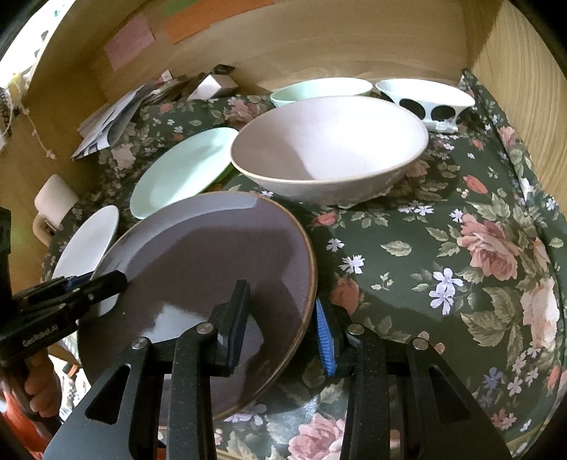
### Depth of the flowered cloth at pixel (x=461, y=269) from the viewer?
Approx. 9.8 cm.

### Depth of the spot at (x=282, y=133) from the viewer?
Approx. 20.6 cm.

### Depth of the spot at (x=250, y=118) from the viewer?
Approx. 31.7 cm.

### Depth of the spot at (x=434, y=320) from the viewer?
Approx. 8.9 cm.

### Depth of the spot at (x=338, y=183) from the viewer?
Approx. 10.7 cm.

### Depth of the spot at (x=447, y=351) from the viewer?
Approx. 7.6 cm.

